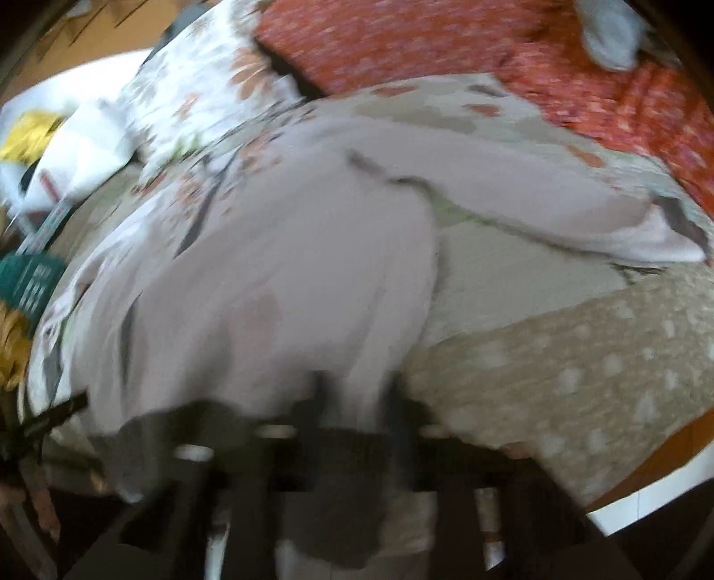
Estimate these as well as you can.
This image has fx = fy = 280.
In the depth comparison of the point at (370,210) and the point at (409,354), the closer one is the point at (409,354).
The point at (413,371) lies at roughly 124mm from the camera.
Comparing how far the point at (293,233) and the point at (501,287) are from the camera, the nearer is the point at (501,287).
The distance between the camera and the point at (589,315) comes out to 108mm.
The picture puts the point at (301,371) at a depth of 131mm.
Going straight from the point at (293,233) to the point at (409,354) covers 118mm.
